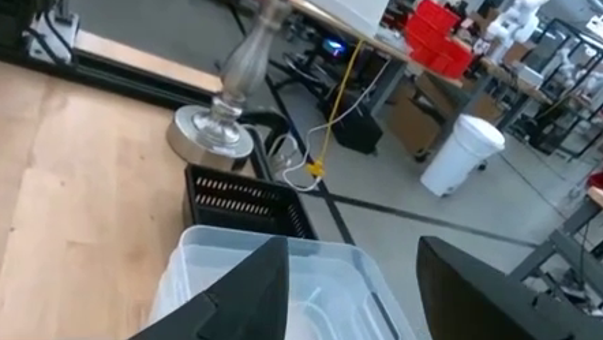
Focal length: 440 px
- Find the distance between point [363, 187] and the camera. Measure in centimetres.
- Roughly 280 centimeters.
- depth of point [67, 317]
Measure in centimetres.
- Roughly 36 centimeters.
- What's the depth to point [351, 168] (centimetres)?
- Roughly 293 centimeters.
- Depth estimate for point [516, 109], please. Measure in centimetres.
- Roughly 380 centimeters.
- Tell which is farther away: point [573, 83] or point [183, 29].
- Point [573, 83].
- how far between point [183, 29] and point [351, 168]
Measure in centimetres.
- Roughly 181 centimeters.
- Please verify whether the lens is less than 9 centimeters from point [528, 324]. Yes or no?
- Yes.
